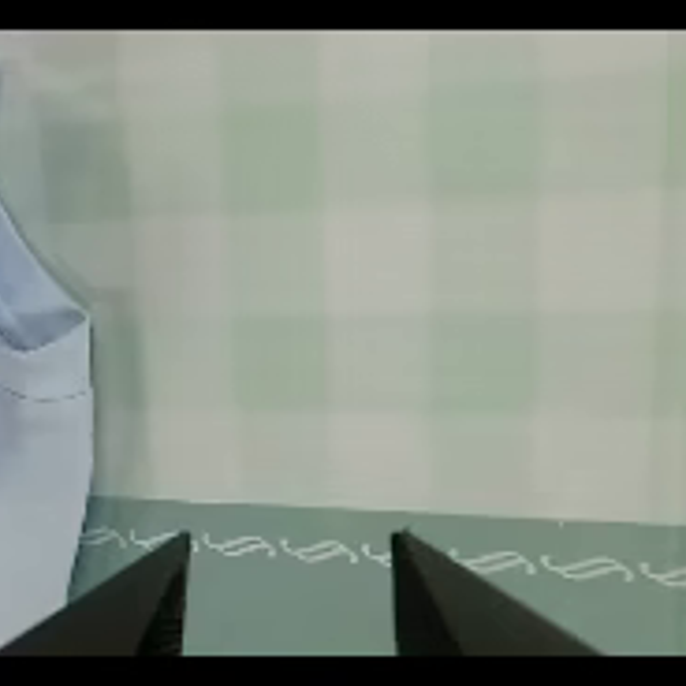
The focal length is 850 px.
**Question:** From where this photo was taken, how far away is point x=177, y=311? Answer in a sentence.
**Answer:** Seen from the camera, point x=177, y=311 lies at a depth of 35.3 centimetres.

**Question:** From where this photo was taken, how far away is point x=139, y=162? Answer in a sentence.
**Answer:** Seen from the camera, point x=139, y=162 lies at a depth of 34.6 centimetres.

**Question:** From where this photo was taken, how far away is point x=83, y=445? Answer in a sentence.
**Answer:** Seen from the camera, point x=83, y=445 lies at a depth of 37.1 centimetres.

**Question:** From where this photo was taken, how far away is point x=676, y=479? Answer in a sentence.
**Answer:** Seen from the camera, point x=676, y=479 lies at a depth of 32.0 centimetres.

